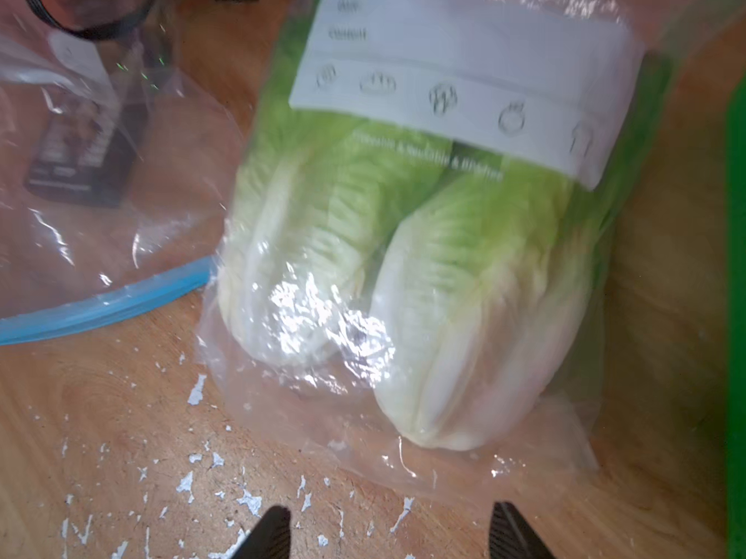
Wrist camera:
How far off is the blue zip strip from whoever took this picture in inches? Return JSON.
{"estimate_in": 8.9}

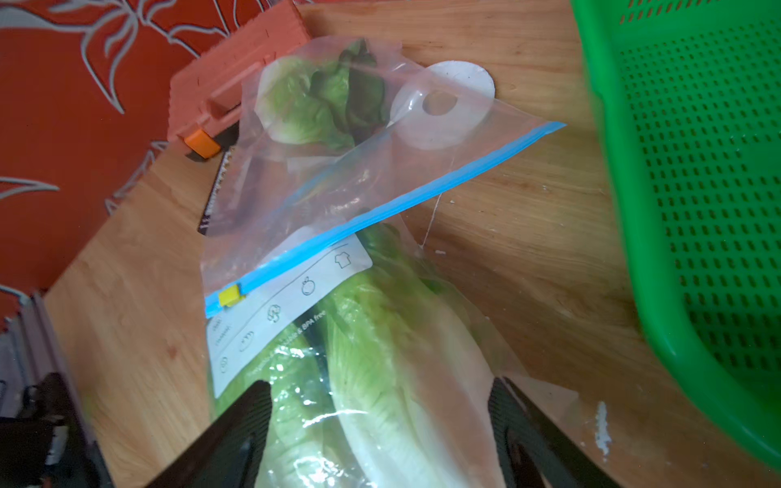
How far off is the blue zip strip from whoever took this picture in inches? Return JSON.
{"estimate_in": 7.5}

